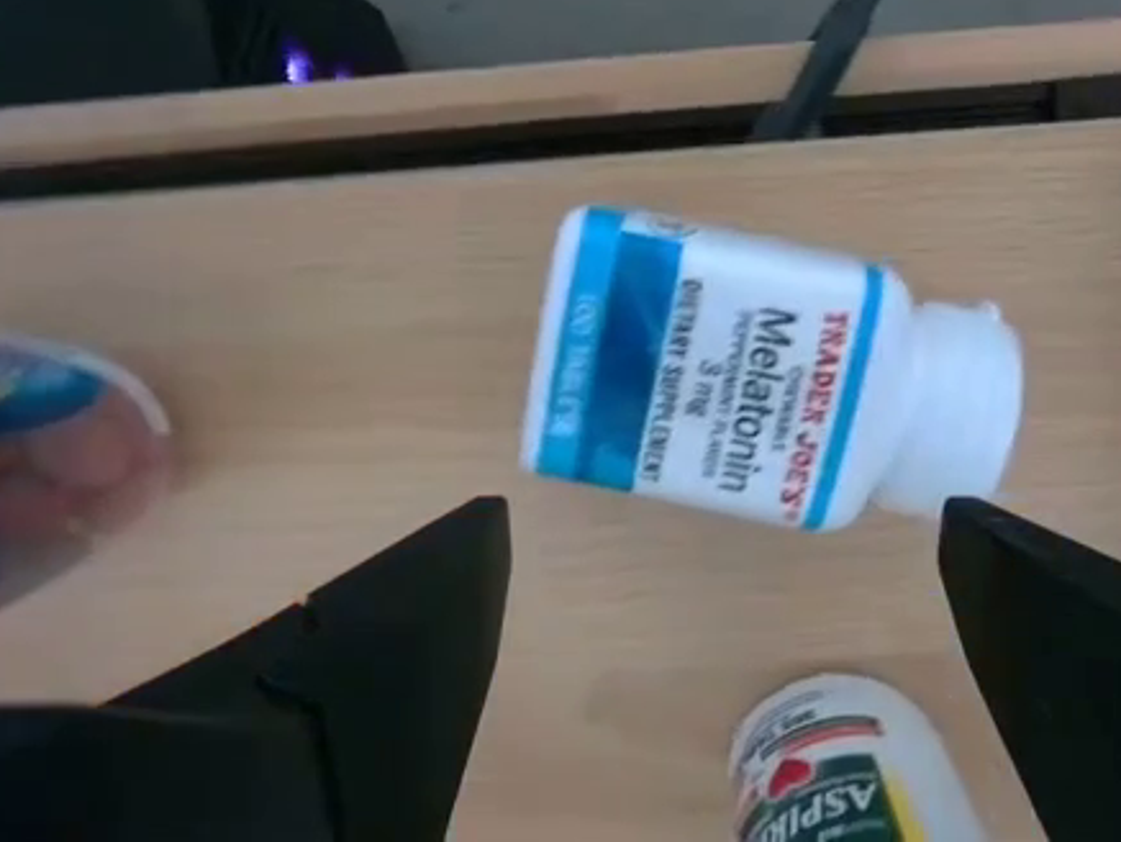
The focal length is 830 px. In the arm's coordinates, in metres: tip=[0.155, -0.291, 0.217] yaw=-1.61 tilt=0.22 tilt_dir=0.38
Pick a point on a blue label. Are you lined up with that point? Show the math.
Blue label: at (768, 401)
Going straight down, the gripper lands at: (734, 463)
Error right in the picture ≈ 0.006 m
Error up in the picture ≈ 0.011 m
Picture right, in the arm's axes = (cos(yaw), sin(yaw)) = (cos(-1.61), sin(-1.61)) = (-0.039, -0.999)
Picture up, in the arm's axes = (-sin(yaw), cos(yaw)) = (0.999, -0.039)
Move = error right × picture right + error up × picture up = 0.006 × (-0.039, -0.999) + 0.011 × (0.999, -0.039) = (0.011, -0.006) m
New position = tip + move = (0.155, -0.291) + (0.011, -0.006) = (0.166, -0.297) m
Distance to move = √(0.011² + (-0.006)²) = 0.013 m
Lined up (within 0.02 m)? 0.013 < 0.02, so yes
